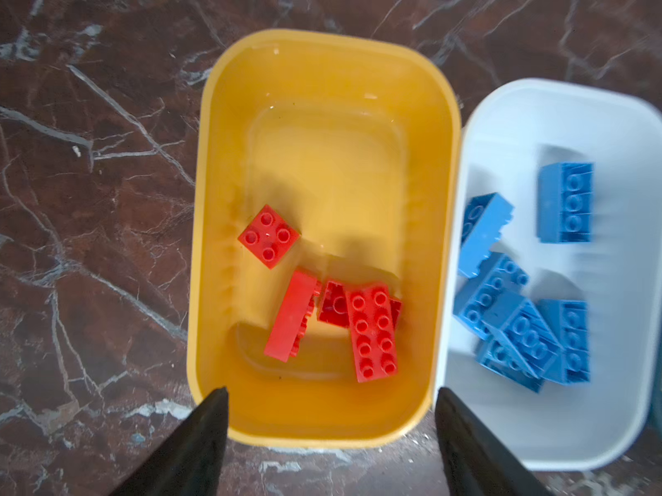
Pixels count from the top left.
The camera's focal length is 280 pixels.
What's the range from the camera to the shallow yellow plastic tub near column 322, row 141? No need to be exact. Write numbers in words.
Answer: two hundred thirty-four millimetres
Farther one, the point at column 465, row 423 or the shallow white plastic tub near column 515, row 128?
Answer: the shallow white plastic tub near column 515, row 128
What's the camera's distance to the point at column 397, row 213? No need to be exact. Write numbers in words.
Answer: two hundred forty-one millimetres
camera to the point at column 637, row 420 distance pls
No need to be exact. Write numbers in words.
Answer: two hundred one millimetres
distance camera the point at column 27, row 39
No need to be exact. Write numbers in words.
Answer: two hundred eighteen millimetres
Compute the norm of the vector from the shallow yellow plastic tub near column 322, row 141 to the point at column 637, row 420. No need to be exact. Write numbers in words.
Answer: three hundred six millimetres
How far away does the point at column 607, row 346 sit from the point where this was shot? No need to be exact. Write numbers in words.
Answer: two hundred twenty-four millimetres
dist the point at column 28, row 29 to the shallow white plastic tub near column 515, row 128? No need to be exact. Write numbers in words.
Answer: three hundred ninety-four millimetres
